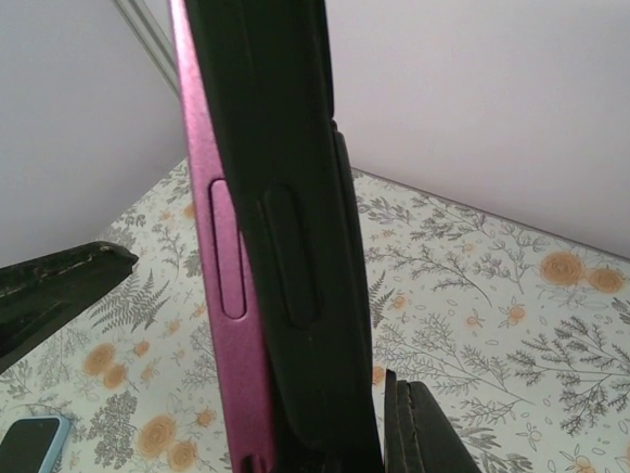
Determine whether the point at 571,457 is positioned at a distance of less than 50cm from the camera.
Yes.
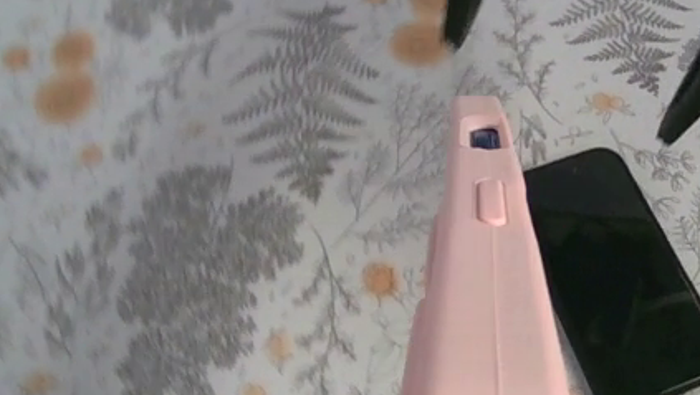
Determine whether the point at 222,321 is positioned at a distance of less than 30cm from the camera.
No.
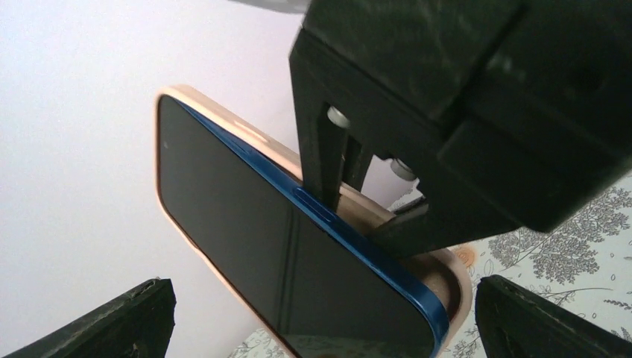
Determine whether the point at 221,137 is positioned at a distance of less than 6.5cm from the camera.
No.
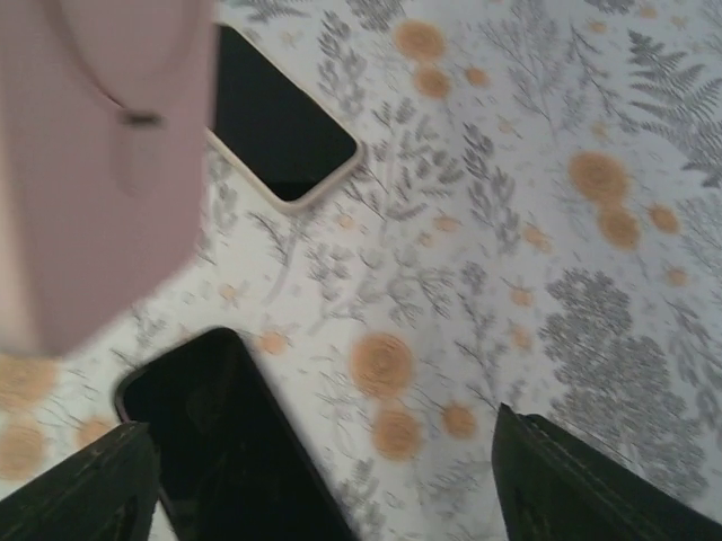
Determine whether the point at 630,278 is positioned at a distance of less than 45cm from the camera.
Yes.
